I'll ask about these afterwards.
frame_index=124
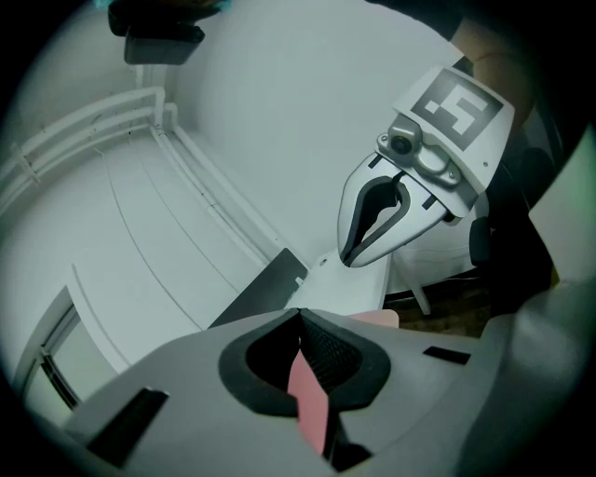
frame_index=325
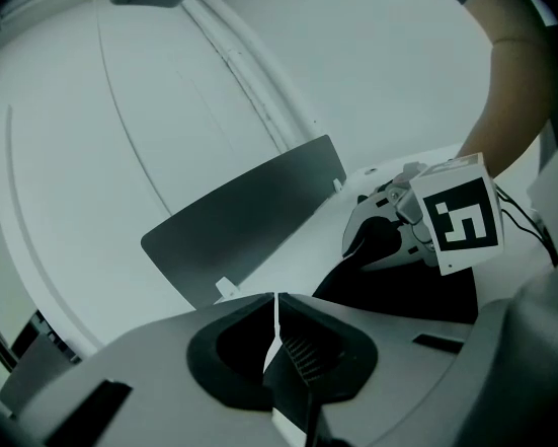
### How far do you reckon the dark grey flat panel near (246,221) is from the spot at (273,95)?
about 66.5 cm

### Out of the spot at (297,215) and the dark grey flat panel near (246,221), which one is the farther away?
the spot at (297,215)

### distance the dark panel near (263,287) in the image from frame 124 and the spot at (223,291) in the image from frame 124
about 26.3 cm

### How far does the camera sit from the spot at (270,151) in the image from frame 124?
about 76.3 cm

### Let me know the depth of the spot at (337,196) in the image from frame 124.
about 71.7 cm

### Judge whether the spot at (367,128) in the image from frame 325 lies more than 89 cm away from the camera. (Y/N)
N

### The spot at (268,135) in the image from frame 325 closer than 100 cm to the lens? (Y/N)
Y

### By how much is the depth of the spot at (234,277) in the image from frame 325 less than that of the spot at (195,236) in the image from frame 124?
36.8 cm

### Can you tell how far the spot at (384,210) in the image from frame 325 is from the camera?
about 15.7 cm

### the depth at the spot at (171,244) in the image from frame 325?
about 30.9 cm

